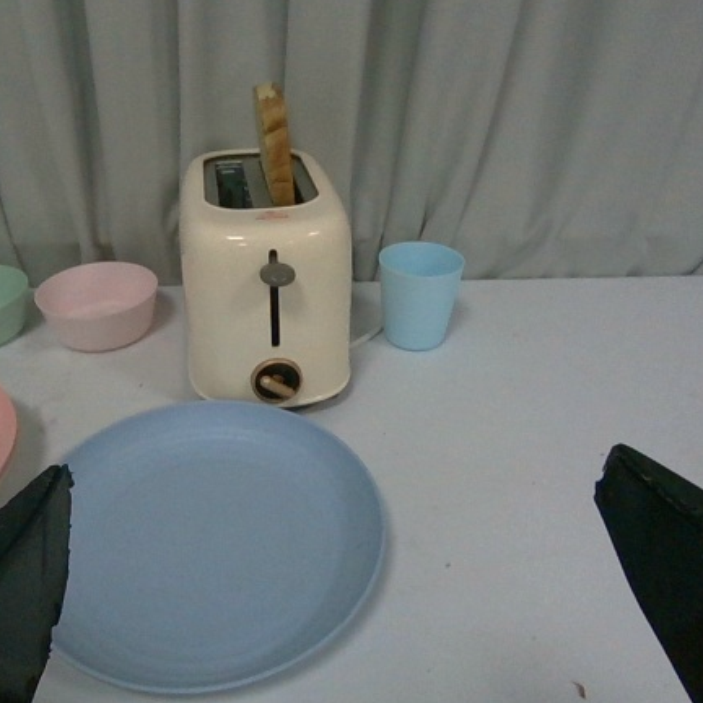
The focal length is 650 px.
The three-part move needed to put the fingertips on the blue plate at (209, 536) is 1.5 inches left, 10.1 inches down and 8.4 inches forward.
